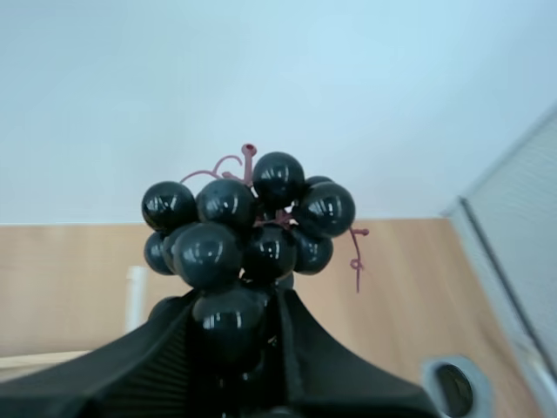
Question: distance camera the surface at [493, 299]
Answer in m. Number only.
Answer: 0.428

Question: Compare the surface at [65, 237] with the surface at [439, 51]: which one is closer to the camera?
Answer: surface at [439, 51]

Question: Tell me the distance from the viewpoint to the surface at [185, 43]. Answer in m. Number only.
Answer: 0.233

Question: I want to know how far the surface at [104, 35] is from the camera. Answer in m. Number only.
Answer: 0.219

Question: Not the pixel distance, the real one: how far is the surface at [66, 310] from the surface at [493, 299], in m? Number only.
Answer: 0.497

